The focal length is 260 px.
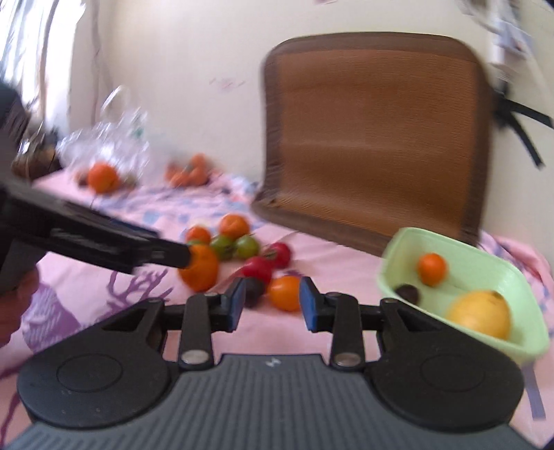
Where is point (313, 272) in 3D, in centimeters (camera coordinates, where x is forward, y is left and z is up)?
(27.5, -4.5, -5.3)

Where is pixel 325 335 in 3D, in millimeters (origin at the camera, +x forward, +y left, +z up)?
(192, -43, -90)

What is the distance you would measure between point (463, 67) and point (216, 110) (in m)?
0.476

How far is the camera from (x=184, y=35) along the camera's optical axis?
0.472m

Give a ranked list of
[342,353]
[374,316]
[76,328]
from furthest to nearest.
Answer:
[76,328], [374,316], [342,353]

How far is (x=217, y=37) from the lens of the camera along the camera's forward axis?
0.439 meters

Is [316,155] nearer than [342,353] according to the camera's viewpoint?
No

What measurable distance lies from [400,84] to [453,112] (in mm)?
90

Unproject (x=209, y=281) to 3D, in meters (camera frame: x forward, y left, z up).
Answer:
(0.221, 0.056, -0.051)

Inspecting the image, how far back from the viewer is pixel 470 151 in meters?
0.284

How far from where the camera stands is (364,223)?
0.388 metres

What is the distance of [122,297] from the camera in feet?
0.670

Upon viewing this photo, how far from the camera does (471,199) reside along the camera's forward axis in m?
0.303

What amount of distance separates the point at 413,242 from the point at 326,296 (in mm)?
230

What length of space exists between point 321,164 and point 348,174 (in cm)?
5.1

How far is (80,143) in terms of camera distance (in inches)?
18.48

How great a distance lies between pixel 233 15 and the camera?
1.325 feet

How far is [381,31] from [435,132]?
0.595 feet

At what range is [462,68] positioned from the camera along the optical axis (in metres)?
0.247

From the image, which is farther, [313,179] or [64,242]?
[313,179]

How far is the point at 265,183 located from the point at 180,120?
280mm

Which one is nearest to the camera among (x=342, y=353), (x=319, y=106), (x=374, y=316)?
(x=342, y=353)
